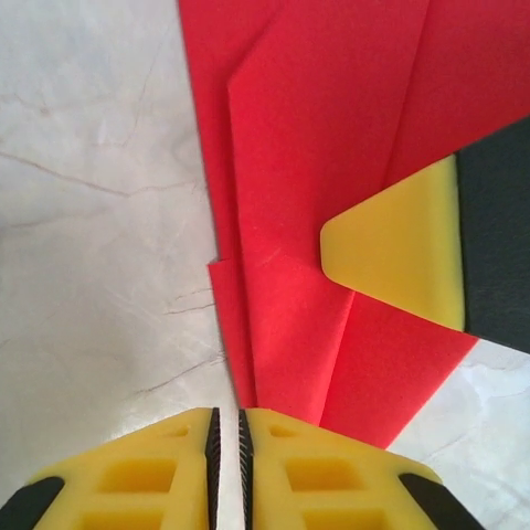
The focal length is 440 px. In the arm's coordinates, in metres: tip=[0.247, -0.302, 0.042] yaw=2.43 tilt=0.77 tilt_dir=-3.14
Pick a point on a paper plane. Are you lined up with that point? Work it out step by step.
Paper plane: at (320, 166)
Where the gripper would land if lowered straight down: (169, 402)
Gap right in the picture ≈ 0.038 m
Gap up in the picture ≈ 0.065 m
Picture right, in the arm's axes = (cos(yaw), sin(yaw)) = (cos(2.43), sin(2.43)) = (-0.757, 0.653)
Picture up, in the arm's axes = (-sin(yaw), cos(yaw)) = (-0.653, -0.757)
Move = gap right · picture right + gap up · picture up = 0.038 · (-0.757, 0.653) + 0.065 · (-0.653, -0.757) = (-0.071, -0.024) m
Target = tip + move = (0.247, -0.302) + (-0.071, -0.024) = (0.176, -0.326) m
Length of the move = √((-0.071)² + (-0.024)²) = 0.075 m
Lined up (within 0.02 m)? 0.075 ≥ 0.02, so no
